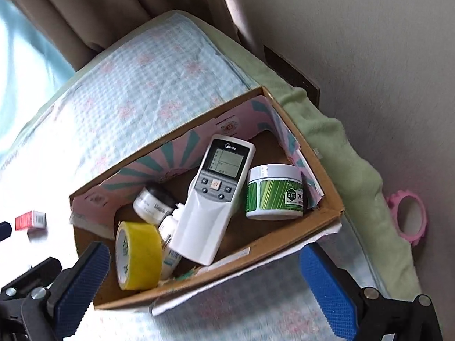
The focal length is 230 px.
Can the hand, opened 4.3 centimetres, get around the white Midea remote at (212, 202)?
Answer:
Nope.
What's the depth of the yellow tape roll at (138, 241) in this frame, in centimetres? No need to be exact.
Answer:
The depth is 26 centimetres.
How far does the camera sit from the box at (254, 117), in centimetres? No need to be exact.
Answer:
Close to 29 centimetres.
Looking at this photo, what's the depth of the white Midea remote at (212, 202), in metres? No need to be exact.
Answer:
I'd say 0.26 metres.
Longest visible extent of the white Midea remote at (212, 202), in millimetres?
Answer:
155 millimetres, roughly.
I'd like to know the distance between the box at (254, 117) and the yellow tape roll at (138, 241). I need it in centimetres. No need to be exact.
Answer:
My estimate is 22 centimetres.
